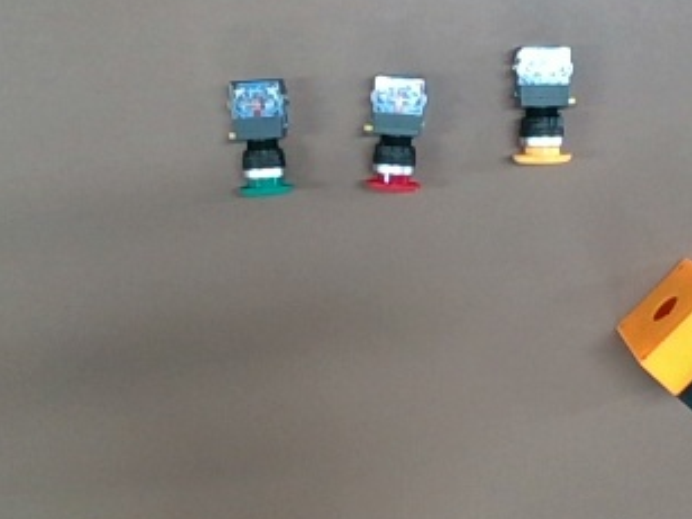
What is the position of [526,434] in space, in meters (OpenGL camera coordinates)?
(0.135, -0.130, -0.645)

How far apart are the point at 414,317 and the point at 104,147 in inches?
9.87

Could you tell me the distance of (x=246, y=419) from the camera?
662mm

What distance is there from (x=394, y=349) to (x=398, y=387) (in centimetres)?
3.0

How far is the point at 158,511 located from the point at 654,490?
380mm

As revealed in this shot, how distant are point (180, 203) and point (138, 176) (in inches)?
1.39

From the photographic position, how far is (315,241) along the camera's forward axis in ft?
2.043

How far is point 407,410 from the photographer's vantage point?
0.649m

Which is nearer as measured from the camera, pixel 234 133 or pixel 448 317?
pixel 234 133

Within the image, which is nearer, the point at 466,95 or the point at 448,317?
the point at 466,95

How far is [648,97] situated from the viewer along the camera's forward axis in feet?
1.888

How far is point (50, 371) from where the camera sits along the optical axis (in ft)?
2.184

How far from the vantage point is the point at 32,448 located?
2.239 feet

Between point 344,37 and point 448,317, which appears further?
point 448,317

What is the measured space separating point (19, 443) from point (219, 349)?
0.579ft

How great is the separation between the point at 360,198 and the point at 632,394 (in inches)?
9.66

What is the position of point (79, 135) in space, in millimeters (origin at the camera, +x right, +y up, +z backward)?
(-186, 87, -619)

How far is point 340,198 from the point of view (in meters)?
0.613

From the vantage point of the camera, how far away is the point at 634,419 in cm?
63.5

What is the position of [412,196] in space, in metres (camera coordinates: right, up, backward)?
(0.047, 0.044, -0.608)

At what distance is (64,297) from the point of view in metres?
0.650
